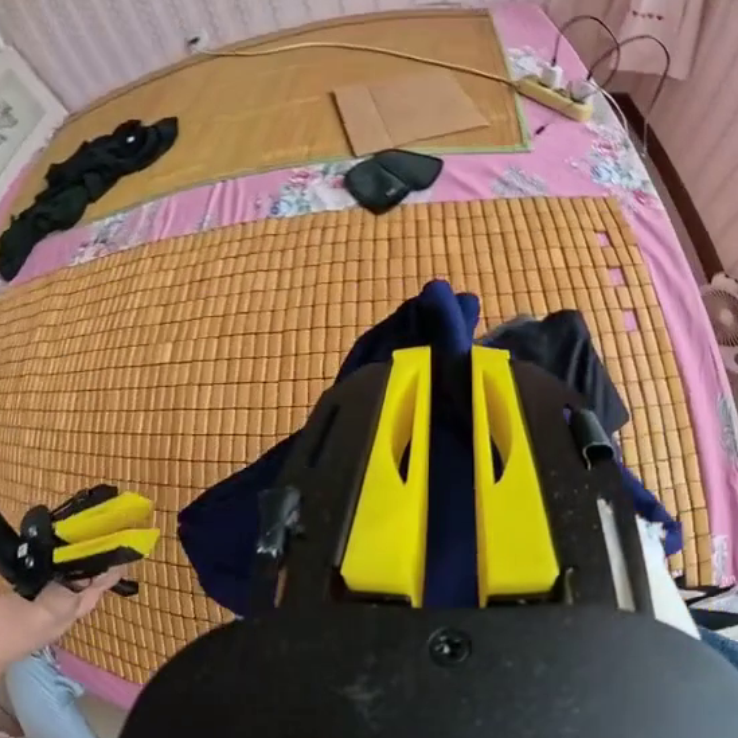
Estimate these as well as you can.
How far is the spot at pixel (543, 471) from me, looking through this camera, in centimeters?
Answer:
I'd estimate 7.2 cm.
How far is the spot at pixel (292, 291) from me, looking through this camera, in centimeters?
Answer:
I'd estimate 56.0 cm.
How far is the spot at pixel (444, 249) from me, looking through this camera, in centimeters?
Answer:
I'd estimate 52.9 cm.
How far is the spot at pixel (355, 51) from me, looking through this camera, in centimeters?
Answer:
I'd estimate 80.2 cm.
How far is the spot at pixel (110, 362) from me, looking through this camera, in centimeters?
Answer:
I'd estimate 60.0 cm.
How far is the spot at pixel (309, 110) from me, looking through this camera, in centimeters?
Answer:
I'd estimate 72.5 cm.
